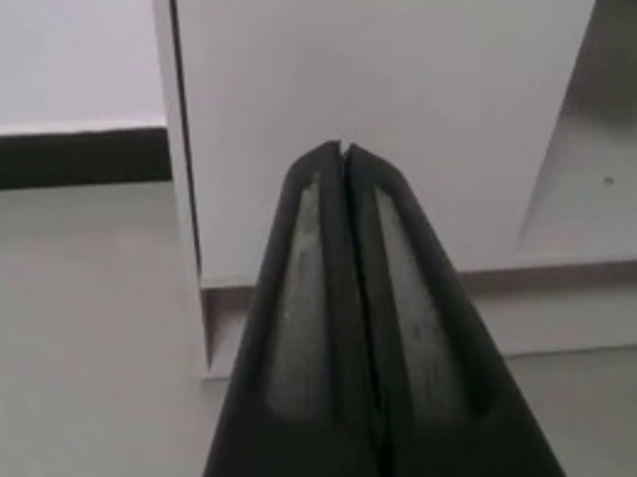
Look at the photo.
Could you check which is nearer to the camera, the point at (158, 367) or the point at (350, 99)?

point at (350, 99)

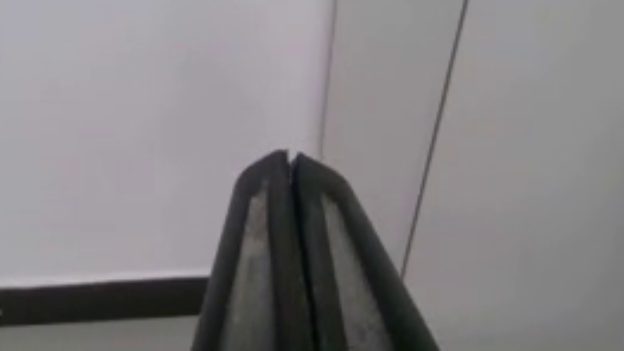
Could you check which is nearer to the camera, the point at (556, 34) or the point at (217, 17)?

point at (556, 34)

